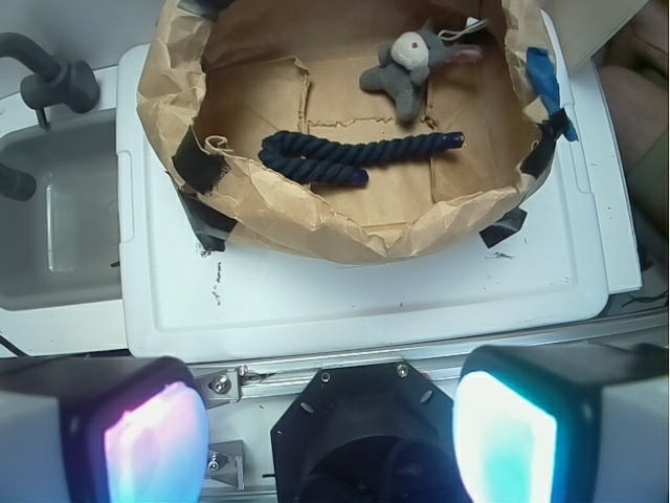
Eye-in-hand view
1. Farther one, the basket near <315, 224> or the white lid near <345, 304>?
white lid
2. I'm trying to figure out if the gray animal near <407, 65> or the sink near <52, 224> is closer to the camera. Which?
gray animal
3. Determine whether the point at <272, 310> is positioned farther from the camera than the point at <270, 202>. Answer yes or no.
yes
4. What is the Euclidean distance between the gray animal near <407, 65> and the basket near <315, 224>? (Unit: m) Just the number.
0.169
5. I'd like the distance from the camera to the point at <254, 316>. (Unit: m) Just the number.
0.281
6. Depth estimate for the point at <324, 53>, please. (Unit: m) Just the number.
0.298
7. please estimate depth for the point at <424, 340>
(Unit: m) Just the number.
0.275
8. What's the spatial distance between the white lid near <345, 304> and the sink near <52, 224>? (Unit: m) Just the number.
0.315
